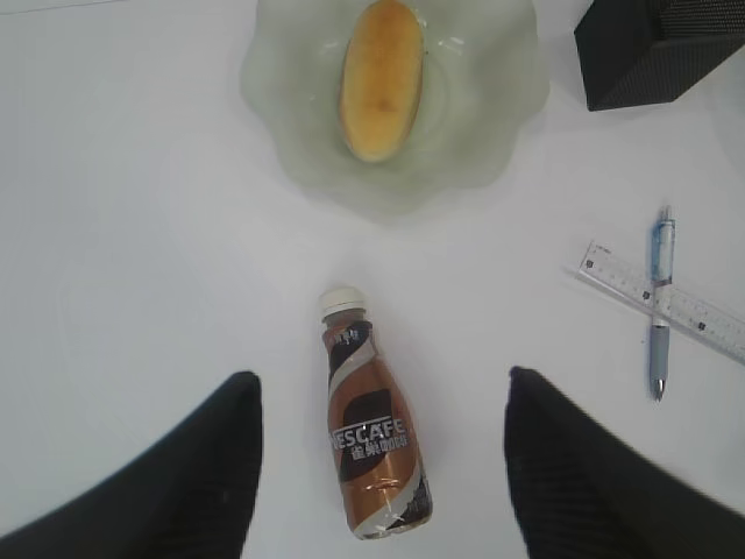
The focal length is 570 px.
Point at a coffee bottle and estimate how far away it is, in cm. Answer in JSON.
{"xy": [373, 443], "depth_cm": 36.9}
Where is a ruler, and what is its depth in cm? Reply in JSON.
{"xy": [664, 303], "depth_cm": 43.7}
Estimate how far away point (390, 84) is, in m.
0.399
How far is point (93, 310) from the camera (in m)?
0.436
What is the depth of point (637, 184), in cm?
46.0
